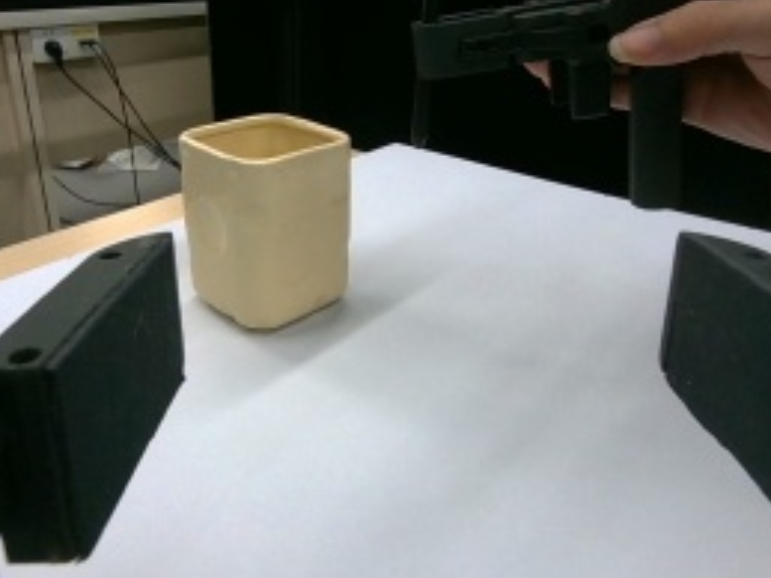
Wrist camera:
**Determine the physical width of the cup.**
9.6 centimetres wide.

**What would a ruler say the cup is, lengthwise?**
Around 13.8 centimetres long.

